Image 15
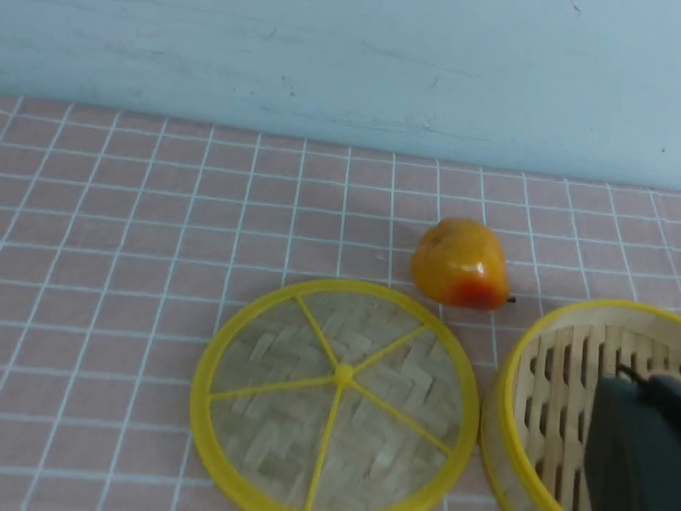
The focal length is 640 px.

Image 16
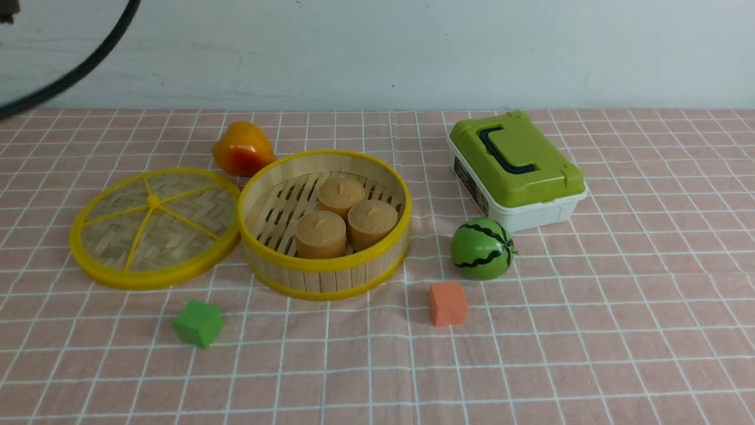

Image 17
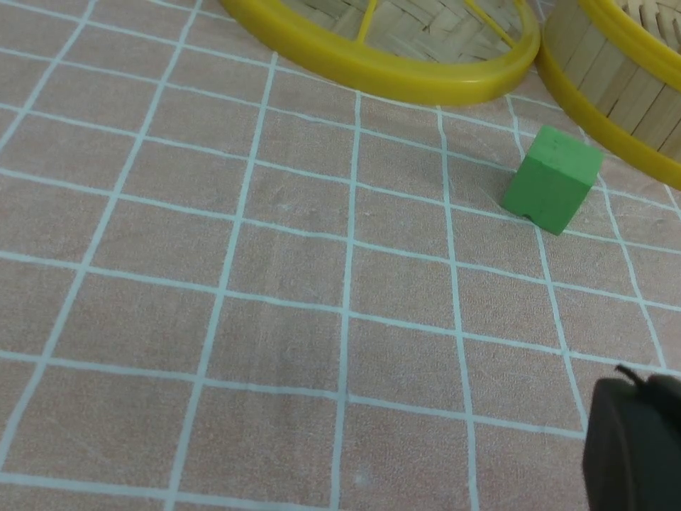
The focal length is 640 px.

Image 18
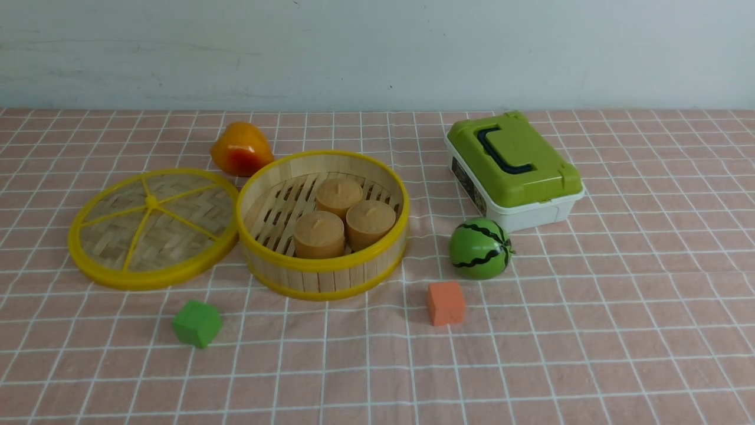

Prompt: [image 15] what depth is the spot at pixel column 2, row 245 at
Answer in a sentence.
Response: The spot at pixel column 2, row 245 appears at a camera distance of 0.557 metres.

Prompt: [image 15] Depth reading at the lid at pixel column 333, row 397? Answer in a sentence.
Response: The lid at pixel column 333, row 397 appears at a camera distance of 0.479 metres.

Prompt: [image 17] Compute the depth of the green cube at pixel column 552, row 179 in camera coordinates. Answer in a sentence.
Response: Measured from the camera, the green cube at pixel column 552, row 179 is 0.301 metres away.

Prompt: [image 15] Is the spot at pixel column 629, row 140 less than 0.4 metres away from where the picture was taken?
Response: no

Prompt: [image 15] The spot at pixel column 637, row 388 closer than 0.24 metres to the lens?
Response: yes

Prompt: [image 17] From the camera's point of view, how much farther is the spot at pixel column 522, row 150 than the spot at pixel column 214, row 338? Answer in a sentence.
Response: Behind the spot at pixel column 214, row 338, at a greater camera distance, sits the spot at pixel column 522, row 150, by 0.130 metres.

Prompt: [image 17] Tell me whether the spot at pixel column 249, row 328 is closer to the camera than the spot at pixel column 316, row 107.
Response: yes

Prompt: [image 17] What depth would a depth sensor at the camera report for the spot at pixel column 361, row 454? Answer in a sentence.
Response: The spot at pixel column 361, row 454 lies at roughly 0.213 metres from the camera.

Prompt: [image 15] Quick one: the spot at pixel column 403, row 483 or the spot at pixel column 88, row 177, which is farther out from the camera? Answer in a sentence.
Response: Of the spot at pixel column 88, row 177 and the spot at pixel column 403, row 483, the more remote from the camera is the spot at pixel column 88, row 177.

